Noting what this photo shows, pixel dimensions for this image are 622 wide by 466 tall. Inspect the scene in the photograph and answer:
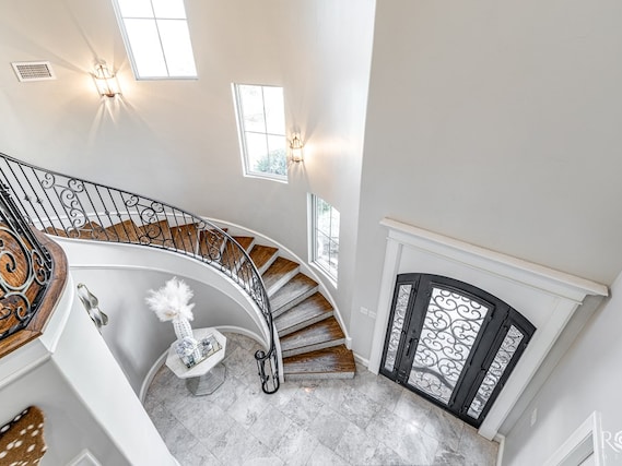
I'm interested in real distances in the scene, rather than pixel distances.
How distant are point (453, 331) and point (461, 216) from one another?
1513 millimetres

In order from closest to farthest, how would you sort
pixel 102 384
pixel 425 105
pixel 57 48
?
pixel 102 384
pixel 425 105
pixel 57 48

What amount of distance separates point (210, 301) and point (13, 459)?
4.27 meters

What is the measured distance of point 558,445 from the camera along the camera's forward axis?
7.92ft

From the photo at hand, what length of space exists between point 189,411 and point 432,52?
5.41 m

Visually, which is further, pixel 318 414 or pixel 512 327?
pixel 318 414

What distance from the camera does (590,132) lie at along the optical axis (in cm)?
200

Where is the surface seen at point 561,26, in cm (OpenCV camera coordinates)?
(159, -131, 186)

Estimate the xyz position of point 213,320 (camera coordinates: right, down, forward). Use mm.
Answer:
(-1866, 1690, 5969)

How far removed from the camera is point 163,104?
510 centimetres

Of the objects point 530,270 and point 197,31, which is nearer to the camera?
point 530,270

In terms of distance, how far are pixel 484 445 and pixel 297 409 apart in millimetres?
2501

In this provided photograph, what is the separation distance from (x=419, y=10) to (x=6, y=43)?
5.29 meters

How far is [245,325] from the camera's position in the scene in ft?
18.7

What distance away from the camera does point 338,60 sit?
11.4 ft

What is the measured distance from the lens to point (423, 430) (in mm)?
4043

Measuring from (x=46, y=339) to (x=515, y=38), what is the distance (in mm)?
3331

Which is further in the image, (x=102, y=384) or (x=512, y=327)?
(x=512, y=327)

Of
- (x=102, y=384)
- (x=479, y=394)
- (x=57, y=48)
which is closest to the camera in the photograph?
(x=102, y=384)

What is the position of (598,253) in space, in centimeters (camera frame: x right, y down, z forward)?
(225, 16, 229)

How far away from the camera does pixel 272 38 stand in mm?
4191

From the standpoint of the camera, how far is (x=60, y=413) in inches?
69.5

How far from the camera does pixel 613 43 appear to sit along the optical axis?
1.76 m
